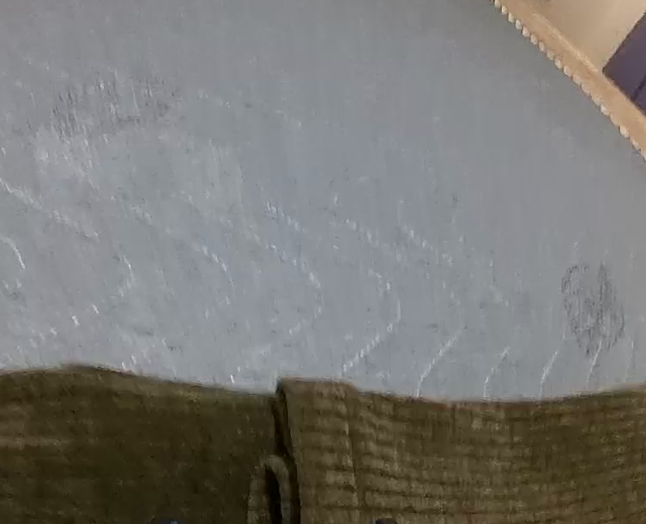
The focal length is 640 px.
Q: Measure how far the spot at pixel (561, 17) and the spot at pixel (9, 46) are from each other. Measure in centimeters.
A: Around 151.2 centimeters, point to point.
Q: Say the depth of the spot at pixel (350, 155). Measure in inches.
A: The spot at pixel (350, 155) sits about 18.9 inches away.
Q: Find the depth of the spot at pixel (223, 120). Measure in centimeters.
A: Around 43.4 centimeters.
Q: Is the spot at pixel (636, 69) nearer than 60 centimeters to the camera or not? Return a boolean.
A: false
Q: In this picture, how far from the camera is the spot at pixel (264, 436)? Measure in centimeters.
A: The camera is 22.8 centimeters from the spot at pixel (264, 436).
